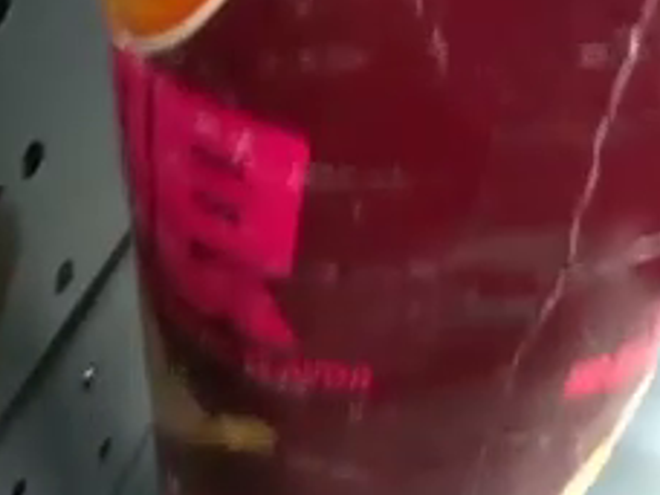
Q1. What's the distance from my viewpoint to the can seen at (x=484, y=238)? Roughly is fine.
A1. 3 inches

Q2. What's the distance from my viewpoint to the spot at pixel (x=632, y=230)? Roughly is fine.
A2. 3 inches

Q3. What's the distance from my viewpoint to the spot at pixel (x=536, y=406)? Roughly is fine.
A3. 4 inches

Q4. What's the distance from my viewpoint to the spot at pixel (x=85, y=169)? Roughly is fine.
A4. 6 inches

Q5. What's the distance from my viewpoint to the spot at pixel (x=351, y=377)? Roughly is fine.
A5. 3 inches

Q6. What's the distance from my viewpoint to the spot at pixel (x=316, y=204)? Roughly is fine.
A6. 3 inches

